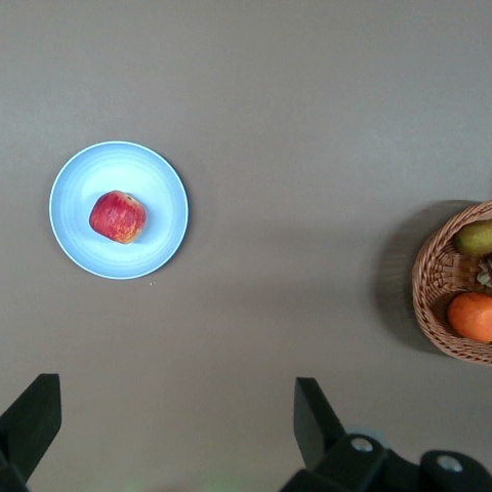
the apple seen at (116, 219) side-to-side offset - Left by 0.10 m.
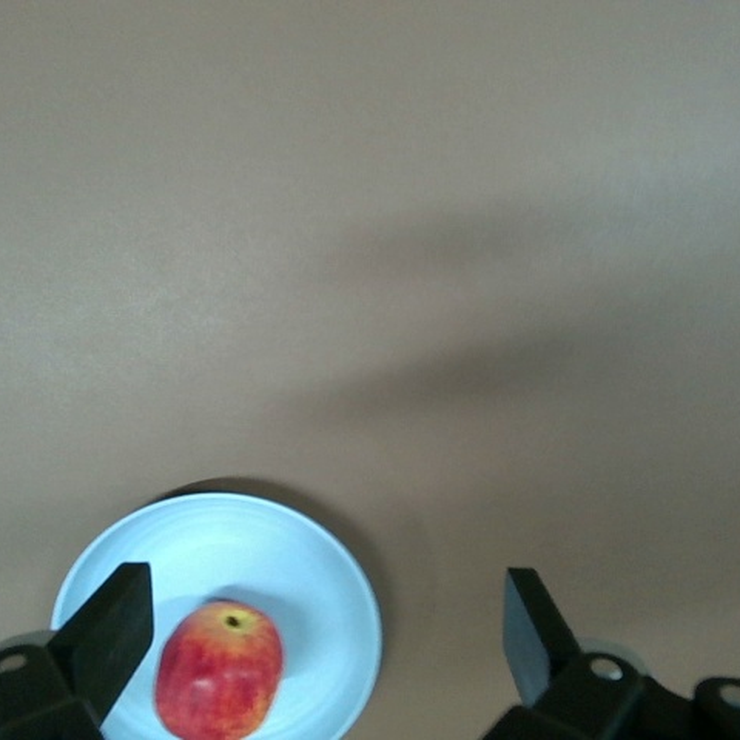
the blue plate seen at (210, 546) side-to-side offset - Left by 0.09 m.
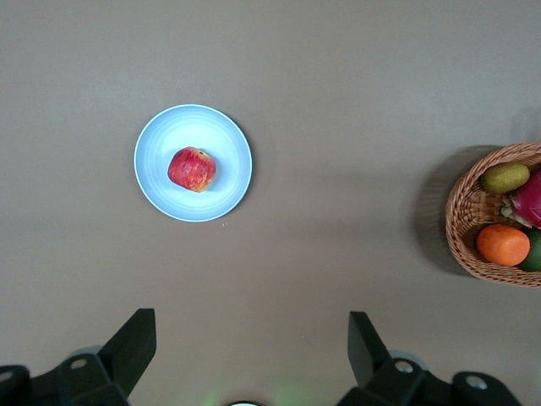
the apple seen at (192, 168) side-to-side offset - Left by 0.12 m.
